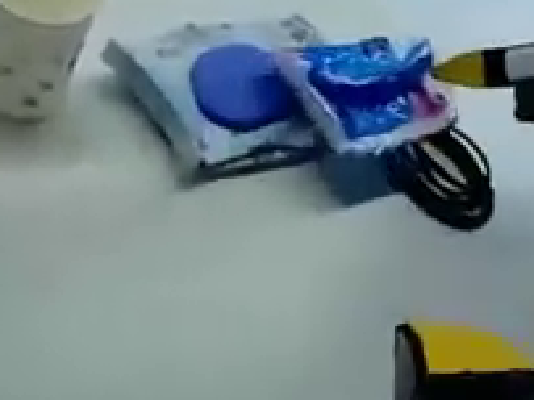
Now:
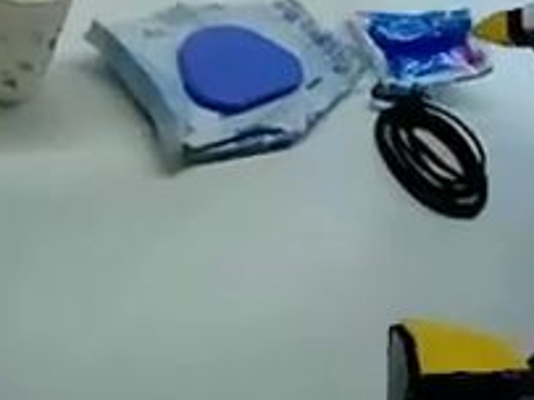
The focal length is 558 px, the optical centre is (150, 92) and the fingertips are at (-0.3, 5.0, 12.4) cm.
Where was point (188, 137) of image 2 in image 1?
[202, 154]
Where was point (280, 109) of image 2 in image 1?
[289, 126]
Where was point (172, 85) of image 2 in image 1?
[185, 103]
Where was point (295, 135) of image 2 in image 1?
[306, 151]
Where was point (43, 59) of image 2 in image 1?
[62, 78]
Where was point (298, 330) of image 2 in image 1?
[309, 340]
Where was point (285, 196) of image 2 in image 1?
[295, 210]
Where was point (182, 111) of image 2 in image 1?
[196, 129]
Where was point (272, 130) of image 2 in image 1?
[282, 146]
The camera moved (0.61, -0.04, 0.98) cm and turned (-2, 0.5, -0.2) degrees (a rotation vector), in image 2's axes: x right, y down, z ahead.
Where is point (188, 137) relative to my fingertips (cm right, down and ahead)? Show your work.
In image 1: (202, 154)
Lens distortion: small
With the camera's turn undone = (202, 154) rotated by (2, -0.5, 0.2) degrees = (197, 134)
Parallax in x = 197 - 188 = 9 px, too small to triangulate
Estimated depth ≈ 31.2 cm
Right of the camera = (x - centre x) * depth / focal length = (188 - 150) * 31.2 / 558 = 2.1 cm
Down from the camera = (y - centre y) * depth / focal length = (137 - 92) * 31.2 / 558 = 2.5 cm
Offset = (right, down, depth) - fingertips = (2.1, 2.5, 31.2) - (-0.3, 5.0, 12.4) = (2.4, -2.5, 18.8) cm
Between the fingers? no
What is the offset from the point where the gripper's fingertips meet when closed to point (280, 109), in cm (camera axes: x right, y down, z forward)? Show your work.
In image 1: (289, 126)
Lens distortion: small
With the camera's turn undone = (289, 126) rotated by (2, -0.5, 0.2) degrees = (284, 107)
Parallax in x = 284 - 280 = 4 px, too small to triangulate
Estimated depth ≈ 37.0 cm
Right of the camera = (x - centre x) * depth / focal length = (280 - 150) * 37.0 / 558 = 8.6 cm
Down from the camera = (y - centre y) * depth / focal length = (109 - 92) * 37.0 / 558 = 1.1 cm
Offset = (right, down, depth) - fingertips = (8.6, 1.1, 37.0) - (-0.3, 5.0, 12.4) = (8.9, -3.9, 24.6) cm
Between the fingers? no
